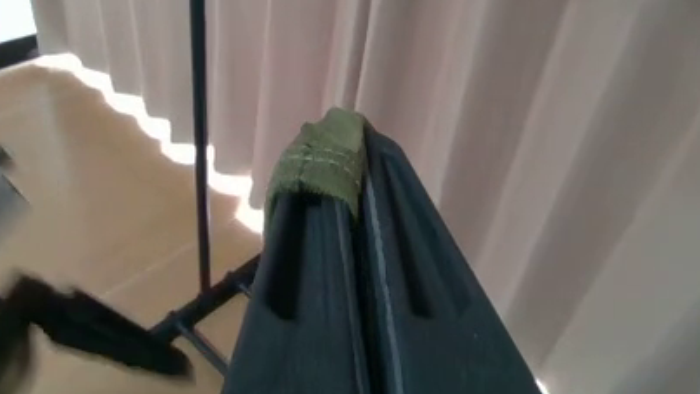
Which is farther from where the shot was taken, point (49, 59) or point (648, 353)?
point (49, 59)

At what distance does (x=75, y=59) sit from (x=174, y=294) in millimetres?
790

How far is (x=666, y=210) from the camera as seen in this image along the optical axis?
787mm

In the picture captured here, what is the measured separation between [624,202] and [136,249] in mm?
929

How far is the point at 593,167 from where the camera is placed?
2.656 ft

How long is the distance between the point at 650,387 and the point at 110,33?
1317 mm

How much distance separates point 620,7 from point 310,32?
18.53 inches

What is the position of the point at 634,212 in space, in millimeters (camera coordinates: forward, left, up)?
(809, -390, -20)

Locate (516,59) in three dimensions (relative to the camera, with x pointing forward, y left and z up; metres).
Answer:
(0.775, -0.224, 0.186)

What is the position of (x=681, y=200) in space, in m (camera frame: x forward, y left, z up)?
(0.769, -0.431, -0.003)

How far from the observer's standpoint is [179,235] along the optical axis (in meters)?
1.236

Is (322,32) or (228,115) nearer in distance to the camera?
(322,32)

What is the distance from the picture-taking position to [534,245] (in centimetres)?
93.6

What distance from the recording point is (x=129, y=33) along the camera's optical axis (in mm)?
1307

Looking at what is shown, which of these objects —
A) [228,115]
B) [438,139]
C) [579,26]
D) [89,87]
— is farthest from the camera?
[89,87]

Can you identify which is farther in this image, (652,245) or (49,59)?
(49,59)

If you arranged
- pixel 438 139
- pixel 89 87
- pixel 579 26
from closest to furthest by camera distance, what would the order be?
pixel 579 26
pixel 438 139
pixel 89 87

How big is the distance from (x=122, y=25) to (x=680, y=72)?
113.4 centimetres

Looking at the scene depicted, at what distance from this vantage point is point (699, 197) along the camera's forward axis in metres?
0.756

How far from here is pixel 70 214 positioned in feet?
4.095

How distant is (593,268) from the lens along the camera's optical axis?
895 mm

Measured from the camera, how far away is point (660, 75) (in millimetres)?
700

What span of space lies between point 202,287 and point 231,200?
0.878 ft
